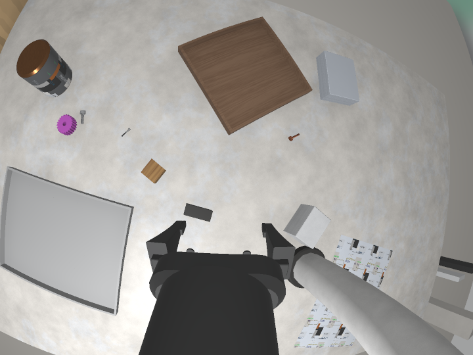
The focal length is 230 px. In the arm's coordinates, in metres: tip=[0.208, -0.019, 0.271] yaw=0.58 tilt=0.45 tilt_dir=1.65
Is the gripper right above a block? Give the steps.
Block: at (198, 212)
Going straight down, the gripper lands at: (202, 202)
Error right in the picture ≈ -0.008 m
Error up in the picture ≈ -0.016 m
Picture right, in the arm's axes = (cos(yaw), sin(yaw)) = (cos(0.58), sin(0.58)) = (0.836, 0.548)
Picture up, in the arm's axes = (-sin(yaw), cos(yaw)) = (-0.548, 0.836)
Move = error right × picture right + error up × picture up = -0.008 × (0.836, 0.548) + (-0.016) × (-0.548, 0.836) = (0.002, -0.018) m
Goal = tip + move = (0.208, -0.019) + (0.002, -0.018) = (0.210, -0.037) m
Length of the move = √(0.002² + (-0.018)²) = 0.018 m
Lined up (within 0.02 m)? 0.018 < 0.02, so yes
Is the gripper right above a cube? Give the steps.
Cube: at (153, 171)
Going straight down, the gripper lands at: (202, 202)
Error right in the picture ≈ -0.084 m
Error up in the picture ≈ 0.051 m
Picture right, in the arm's axes = (cos(yaw), sin(yaw)) = (cos(0.58), sin(0.58)) = (0.836, 0.548)
Picture up, in the arm's axes = (-sin(yaw), cos(yaw)) = (-0.548, 0.836)
Move = error right × picture right + error up × picture up = -0.084 × (0.836, 0.548) + 0.051 × (-0.548, 0.836) = (-0.098, -0.003) m
Goal = tip + move = (0.208, -0.019) + (-0.098, -0.003) = (0.110, -0.022) m
Length of the move = √((-0.098)² + (-0.003)²) = 0.098 m
Lined up (within 0.02 m)? 0.098 ≥ 0.02, so no
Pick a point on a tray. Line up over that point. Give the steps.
Tray: at (244, 72)
Going straight down, the gripper lands at: (202, 202)
Error right in the picture ≈ 0.072 m
Error up in the picture ≈ 0.254 m
Picture right, in the arm's axes = (cos(yaw), sin(yaw)) = (cos(0.58), sin(0.58)) = (0.836, 0.548)
Picture up, in the arm's axes = (-sin(yaw), cos(yaw)) = (-0.548, 0.836)
Move = error right × picture right + error up × picture up = 0.072 × (0.836, 0.548) + 0.254 × (-0.548, 0.836) = (-0.079, 0.252) m
Goal = tip + move = (0.208, -0.019) + (-0.079, 0.252) = (0.129, 0.233) m
Length of the move = √((-0.079)² + 0.252²) = 0.264 m
Lined up before the move (within 0.02 m)? 0.264 ≥ 0.02, so no
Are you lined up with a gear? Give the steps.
Gear: at (66, 125)
Going straight down, the gripper lands at: (202, 202)
Error right in the picture ≈ -0.258 m
Error up in the picture ≈ 0.131 m
Picture right, in the arm's axes = (cos(yaw), sin(yaw)) = (cos(0.58), sin(0.58)) = (0.836, 0.548)
Picture up, in the arm's axes = (-sin(yaw), cos(yaw)) = (-0.548, 0.836)
Move = error right × picture right + error up × picture up = -0.258 × (0.836, 0.548) + 0.131 × (-0.548, 0.836) = (-0.287, -0.032) m
Goal = tip + move = (0.208, -0.019) + (-0.287, -0.032) = (-0.079, -0.051) m
Length of the move = √((-0.287)² + (-0.032)²) = 0.289 m
Lined up (within 0.02 m)? 0.289 ≥ 0.02, so no
